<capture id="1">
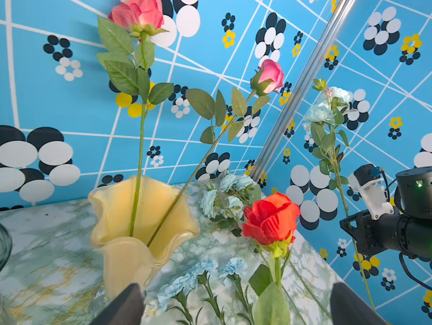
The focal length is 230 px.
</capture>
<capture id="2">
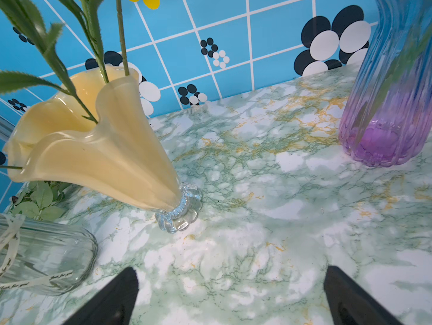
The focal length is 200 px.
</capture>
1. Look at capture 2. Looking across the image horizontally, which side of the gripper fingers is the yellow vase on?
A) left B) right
A) left
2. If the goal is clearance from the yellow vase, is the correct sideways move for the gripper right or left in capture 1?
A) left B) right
B) right
